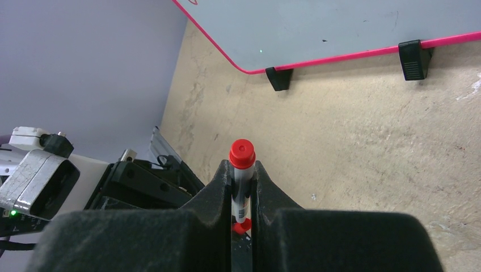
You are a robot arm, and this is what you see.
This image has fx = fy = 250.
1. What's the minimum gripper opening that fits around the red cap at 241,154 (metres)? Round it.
Around 0.01 metres
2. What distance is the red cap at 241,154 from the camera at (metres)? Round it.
Around 0.10 metres
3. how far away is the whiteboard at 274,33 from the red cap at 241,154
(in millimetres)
Around 188 millimetres
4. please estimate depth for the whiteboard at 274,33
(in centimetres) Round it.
Around 25 centimetres
